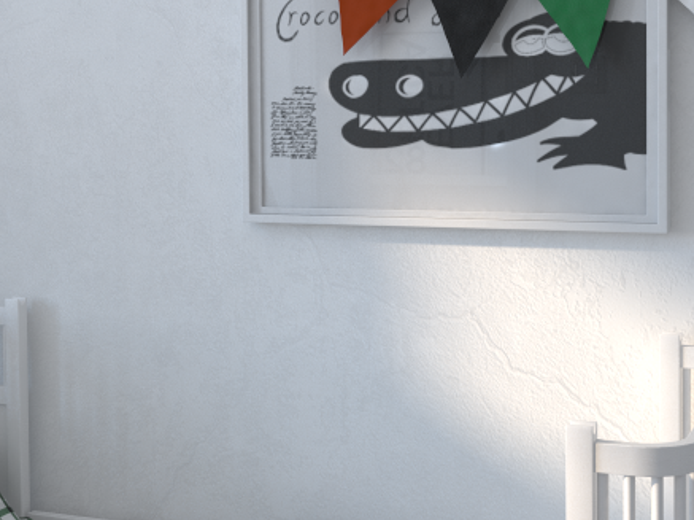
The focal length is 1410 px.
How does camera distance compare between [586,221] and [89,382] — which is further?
[89,382]

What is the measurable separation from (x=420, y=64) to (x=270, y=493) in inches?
30.7

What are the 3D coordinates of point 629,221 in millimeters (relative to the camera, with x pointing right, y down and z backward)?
(427, -59, -2146)

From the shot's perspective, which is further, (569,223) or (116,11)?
(116,11)

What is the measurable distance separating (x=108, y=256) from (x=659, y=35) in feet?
3.41

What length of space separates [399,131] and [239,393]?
0.55 meters

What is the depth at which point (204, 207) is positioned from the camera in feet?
7.98

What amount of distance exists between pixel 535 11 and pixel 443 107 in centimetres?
21

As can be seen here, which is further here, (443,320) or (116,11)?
(116,11)

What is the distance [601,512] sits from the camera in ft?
5.06

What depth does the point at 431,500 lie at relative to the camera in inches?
92.1

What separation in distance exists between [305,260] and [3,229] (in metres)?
0.61

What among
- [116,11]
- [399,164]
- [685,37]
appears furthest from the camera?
[116,11]

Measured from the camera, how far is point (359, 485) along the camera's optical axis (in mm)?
2381

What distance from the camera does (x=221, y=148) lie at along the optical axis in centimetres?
241

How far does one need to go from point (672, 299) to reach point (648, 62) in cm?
36

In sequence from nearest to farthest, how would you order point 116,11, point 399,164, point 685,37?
point 685,37 < point 399,164 < point 116,11

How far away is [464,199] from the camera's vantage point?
88.0 inches

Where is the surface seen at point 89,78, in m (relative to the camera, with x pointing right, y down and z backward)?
(-0.46, -0.32, -2.49)

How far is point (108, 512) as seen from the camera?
2568mm

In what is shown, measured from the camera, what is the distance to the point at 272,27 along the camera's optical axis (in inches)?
91.6

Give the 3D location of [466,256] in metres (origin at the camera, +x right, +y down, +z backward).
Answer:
(0.19, -0.01, -2.27)

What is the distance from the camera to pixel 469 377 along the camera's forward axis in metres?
2.29
